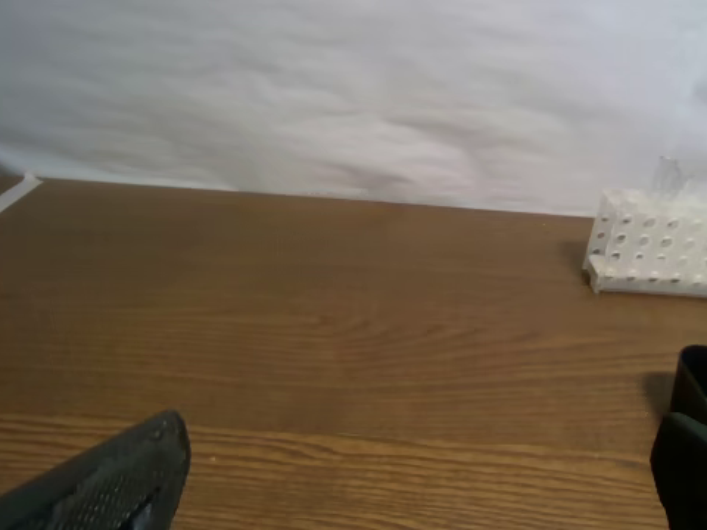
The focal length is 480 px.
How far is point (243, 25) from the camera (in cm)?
54.0
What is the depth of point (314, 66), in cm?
56.1
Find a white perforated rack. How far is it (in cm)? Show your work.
Pixel: (690, 245)
Edges: (690, 294), (697, 196)
Size in the image = √((697 - 690)² + (294 - 196)²) = 98 px
Physical size ≈ 9.7 cm
Distance = focal length × physical size / size in the image = 480 × 9.7 / 98 = 47.5 cm
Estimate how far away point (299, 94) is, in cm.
57.8
